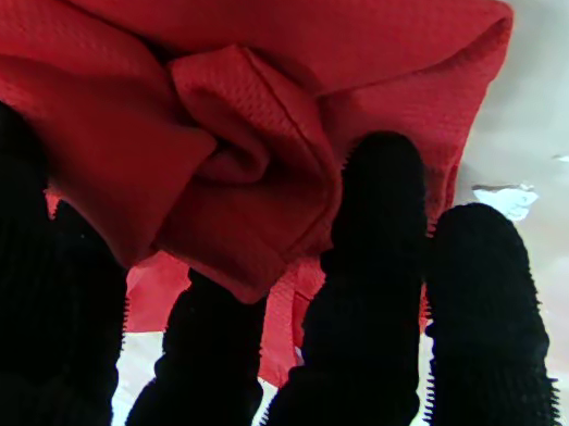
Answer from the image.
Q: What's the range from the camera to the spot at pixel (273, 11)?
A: 10 centimetres.
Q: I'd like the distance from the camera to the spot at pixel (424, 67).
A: 11 centimetres.
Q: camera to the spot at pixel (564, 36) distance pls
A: 11 centimetres.
